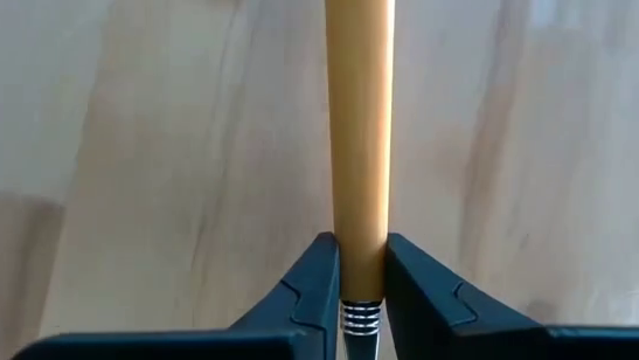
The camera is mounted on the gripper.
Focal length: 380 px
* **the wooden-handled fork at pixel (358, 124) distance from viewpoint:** 10.1 centimetres
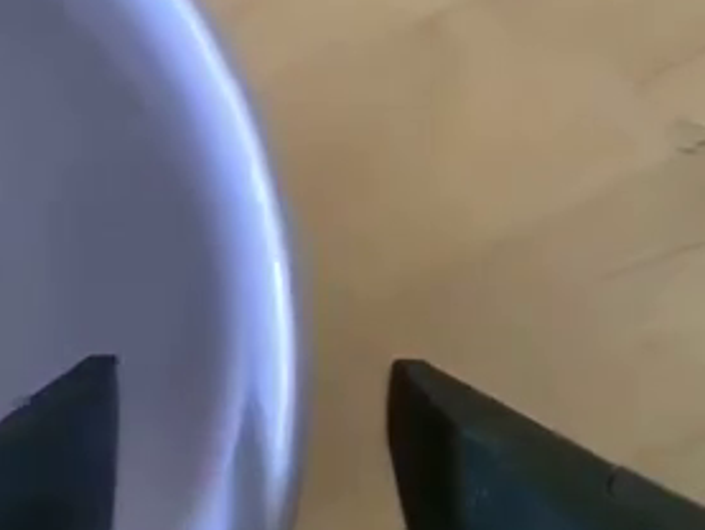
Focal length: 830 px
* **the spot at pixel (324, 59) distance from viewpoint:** 15.9 centimetres
